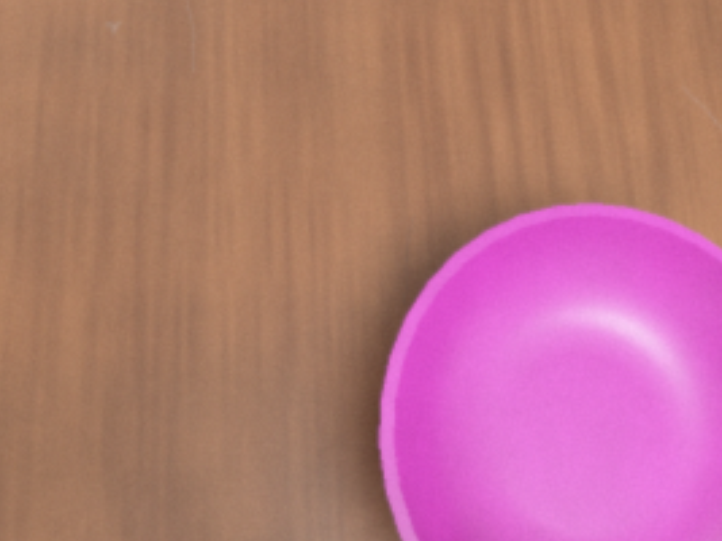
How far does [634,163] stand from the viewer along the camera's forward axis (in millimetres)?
238

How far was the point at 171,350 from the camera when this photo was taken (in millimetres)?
202

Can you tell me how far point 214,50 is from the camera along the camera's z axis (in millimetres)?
228

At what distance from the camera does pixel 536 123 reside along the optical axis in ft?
0.777

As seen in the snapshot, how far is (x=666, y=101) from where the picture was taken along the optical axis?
0.808ft

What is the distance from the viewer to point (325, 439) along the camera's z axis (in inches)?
7.93

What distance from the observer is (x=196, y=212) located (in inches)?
8.41
